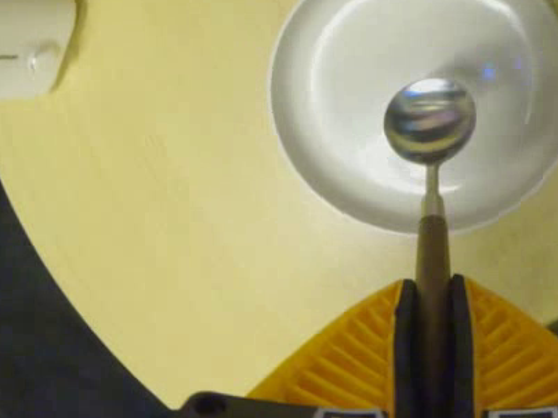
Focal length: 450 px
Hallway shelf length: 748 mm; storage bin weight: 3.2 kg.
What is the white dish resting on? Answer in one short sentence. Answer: The white dish is on a pale yellow tabletop with a curved edge.
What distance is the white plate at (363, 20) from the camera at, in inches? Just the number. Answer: 11.2
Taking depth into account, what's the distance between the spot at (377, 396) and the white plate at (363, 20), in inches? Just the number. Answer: 10.9
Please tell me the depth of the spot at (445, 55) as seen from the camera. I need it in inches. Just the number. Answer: 10.6
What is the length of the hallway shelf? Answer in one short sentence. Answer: The hallway shelf is 748 mm long.
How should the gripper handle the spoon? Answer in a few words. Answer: Grip the handle firmly, keep it steady.
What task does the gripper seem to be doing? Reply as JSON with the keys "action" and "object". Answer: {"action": "holding over or moving to or from a dish", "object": "spoon"}
